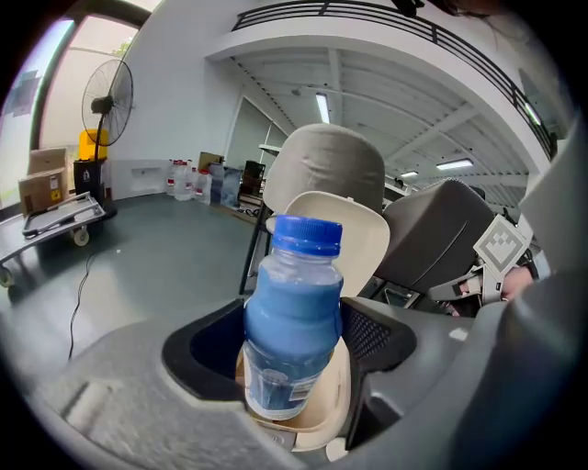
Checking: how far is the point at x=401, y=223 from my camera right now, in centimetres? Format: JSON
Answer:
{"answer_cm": 37.8}
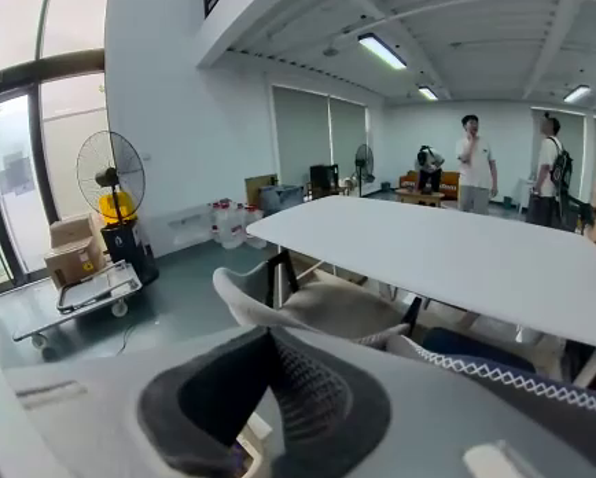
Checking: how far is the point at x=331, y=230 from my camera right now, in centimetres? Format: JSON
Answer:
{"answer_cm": 69.1}
